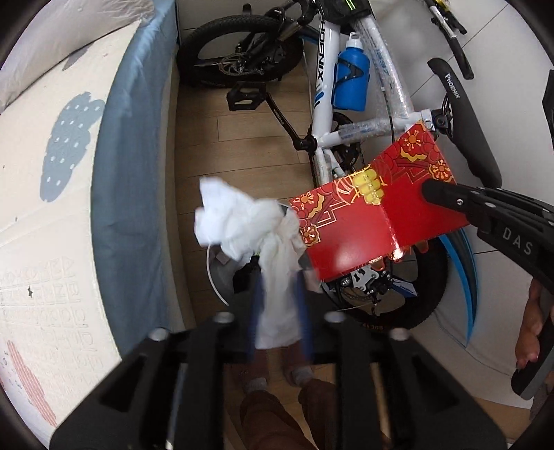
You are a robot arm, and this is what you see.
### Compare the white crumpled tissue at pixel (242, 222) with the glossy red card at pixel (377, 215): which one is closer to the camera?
the white crumpled tissue

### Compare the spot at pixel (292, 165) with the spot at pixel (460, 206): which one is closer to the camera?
the spot at pixel (460, 206)

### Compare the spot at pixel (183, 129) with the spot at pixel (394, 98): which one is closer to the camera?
the spot at pixel (394, 98)

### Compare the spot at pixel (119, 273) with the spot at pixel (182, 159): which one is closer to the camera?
the spot at pixel (119, 273)

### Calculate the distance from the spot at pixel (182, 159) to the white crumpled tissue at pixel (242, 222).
66.2 cm

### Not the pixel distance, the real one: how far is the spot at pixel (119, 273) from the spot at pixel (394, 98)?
48.4 cm

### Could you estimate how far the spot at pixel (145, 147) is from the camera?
27.5 cm

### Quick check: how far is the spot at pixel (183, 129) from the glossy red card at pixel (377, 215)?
76.0 cm

